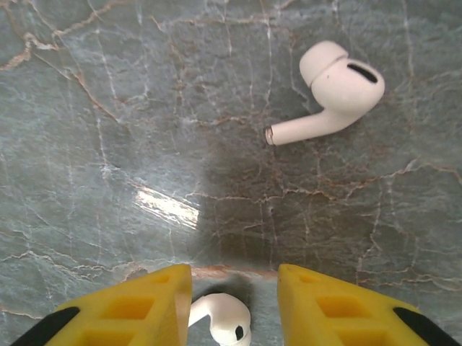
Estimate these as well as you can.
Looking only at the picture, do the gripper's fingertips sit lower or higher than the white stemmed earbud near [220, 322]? higher
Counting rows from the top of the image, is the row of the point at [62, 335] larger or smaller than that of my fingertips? larger
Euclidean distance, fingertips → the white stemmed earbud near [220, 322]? 1.8cm
